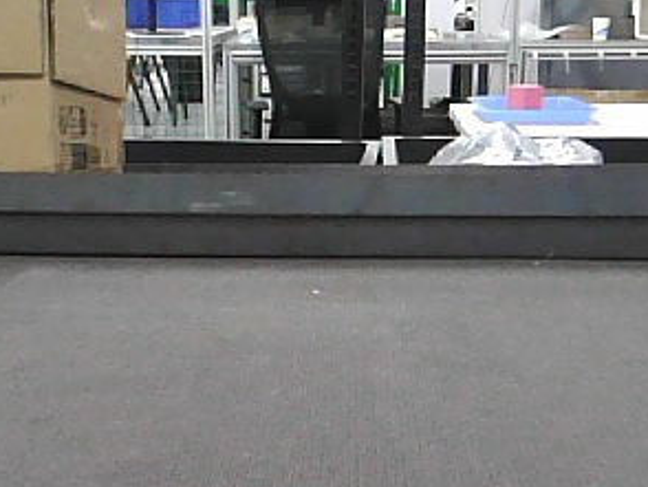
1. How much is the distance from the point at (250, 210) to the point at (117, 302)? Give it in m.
0.192 metres
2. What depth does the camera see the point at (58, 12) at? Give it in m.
1.014 metres
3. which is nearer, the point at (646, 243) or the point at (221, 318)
The point at (221, 318)
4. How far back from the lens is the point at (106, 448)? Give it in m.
0.563 metres
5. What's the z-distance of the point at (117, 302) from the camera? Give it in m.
0.837 metres
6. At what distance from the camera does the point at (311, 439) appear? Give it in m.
0.574 metres
